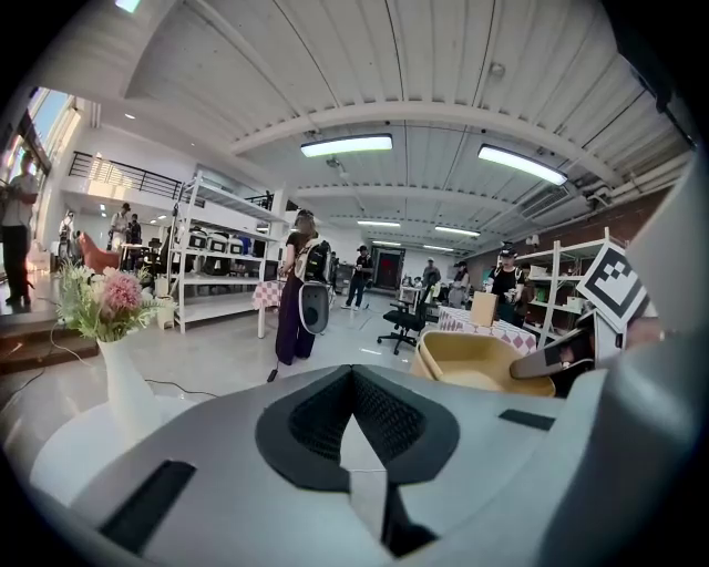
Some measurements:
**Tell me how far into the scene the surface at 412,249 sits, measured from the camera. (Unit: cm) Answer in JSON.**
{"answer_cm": 561.6}

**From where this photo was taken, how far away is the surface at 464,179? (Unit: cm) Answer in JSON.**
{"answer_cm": 221.7}

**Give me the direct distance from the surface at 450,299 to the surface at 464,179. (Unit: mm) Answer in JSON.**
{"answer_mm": 2176}

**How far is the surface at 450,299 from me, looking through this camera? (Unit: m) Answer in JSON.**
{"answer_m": 2.899}

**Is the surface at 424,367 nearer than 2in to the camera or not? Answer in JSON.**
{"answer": false}

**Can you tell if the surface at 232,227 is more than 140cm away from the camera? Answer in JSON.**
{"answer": true}

